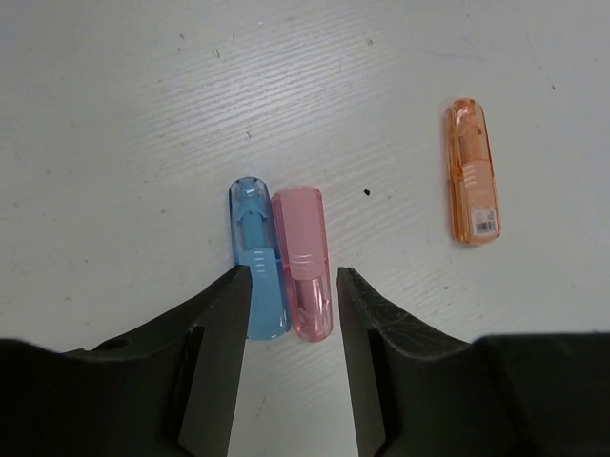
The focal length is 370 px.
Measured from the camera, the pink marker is 19.4 cm away.
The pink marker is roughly 2.5 cm across.
